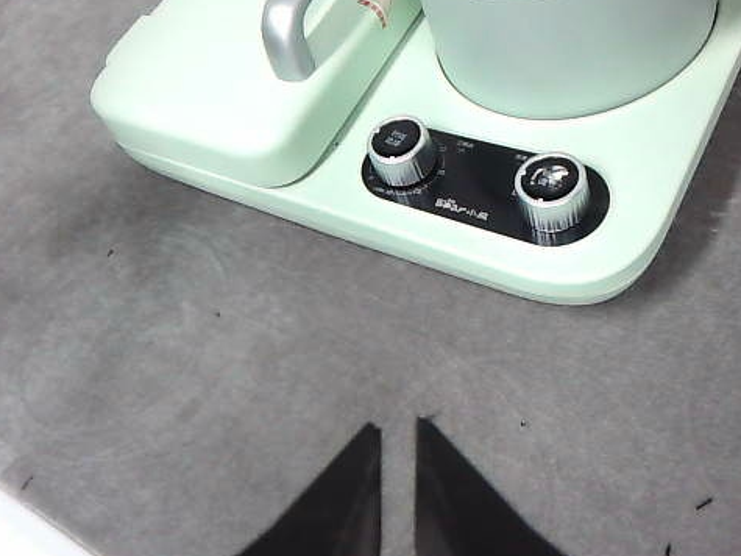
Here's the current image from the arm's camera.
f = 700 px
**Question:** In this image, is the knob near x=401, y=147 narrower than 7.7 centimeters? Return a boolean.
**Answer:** true

